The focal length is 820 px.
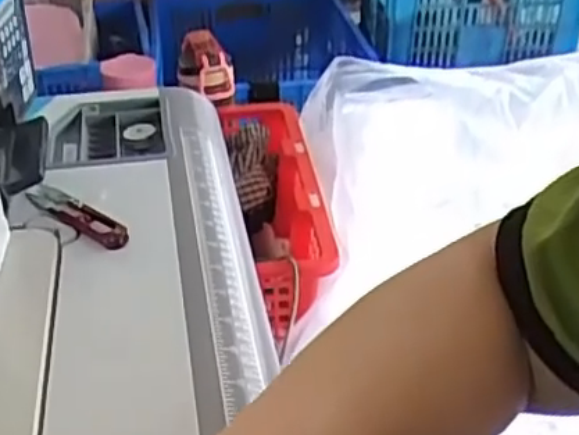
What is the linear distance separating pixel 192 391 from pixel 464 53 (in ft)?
4.466

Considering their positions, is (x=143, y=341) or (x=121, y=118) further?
(x=121, y=118)

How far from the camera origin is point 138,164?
593mm

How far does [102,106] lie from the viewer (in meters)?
0.670

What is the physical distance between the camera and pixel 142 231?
0.509 meters

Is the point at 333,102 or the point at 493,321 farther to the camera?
the point at 333,102

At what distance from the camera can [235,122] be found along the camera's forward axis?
39.05 inches

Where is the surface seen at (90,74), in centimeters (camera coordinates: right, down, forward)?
(-42.7, -30.7, 175.3)

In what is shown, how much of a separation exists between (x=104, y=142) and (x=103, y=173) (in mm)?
78

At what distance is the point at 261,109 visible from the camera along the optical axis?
3.158 feet

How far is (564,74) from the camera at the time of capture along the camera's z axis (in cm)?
95.1

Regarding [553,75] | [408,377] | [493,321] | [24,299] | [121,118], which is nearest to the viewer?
[408,377]

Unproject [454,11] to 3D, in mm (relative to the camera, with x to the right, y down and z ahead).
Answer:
(319, -401, 1696)

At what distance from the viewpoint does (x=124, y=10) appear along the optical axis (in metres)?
2.032

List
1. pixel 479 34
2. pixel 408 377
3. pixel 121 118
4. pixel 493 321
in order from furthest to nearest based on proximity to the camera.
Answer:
pixel 479 34
pixel 121 118
pixel 493 321
pixel 408 377

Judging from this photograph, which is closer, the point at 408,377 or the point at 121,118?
the point at 408,377

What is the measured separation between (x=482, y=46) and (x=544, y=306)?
1490mm

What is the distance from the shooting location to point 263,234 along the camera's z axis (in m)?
0.920

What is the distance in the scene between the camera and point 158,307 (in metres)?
0.508

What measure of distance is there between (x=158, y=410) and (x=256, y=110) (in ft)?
1.696

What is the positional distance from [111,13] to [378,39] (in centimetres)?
66.4

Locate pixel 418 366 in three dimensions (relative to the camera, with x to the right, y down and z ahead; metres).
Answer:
(0.050, 0.058, 0.325)

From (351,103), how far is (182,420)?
1.849 feet
